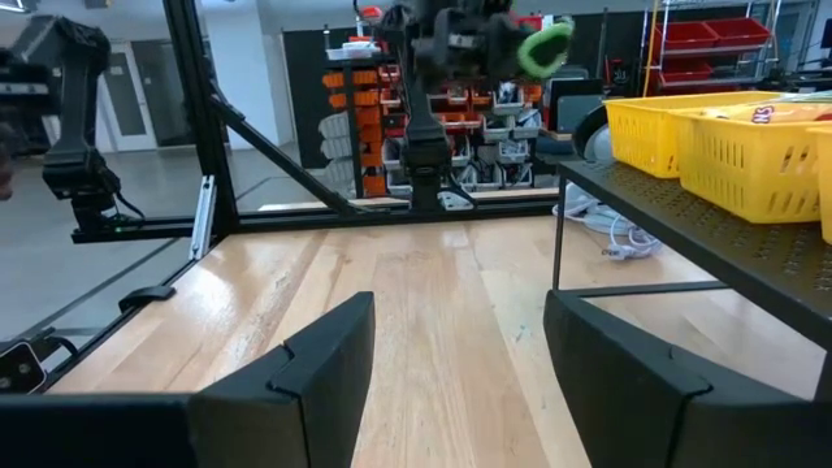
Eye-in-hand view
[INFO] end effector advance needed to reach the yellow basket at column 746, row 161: 0.13 m
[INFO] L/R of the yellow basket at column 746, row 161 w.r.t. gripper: right
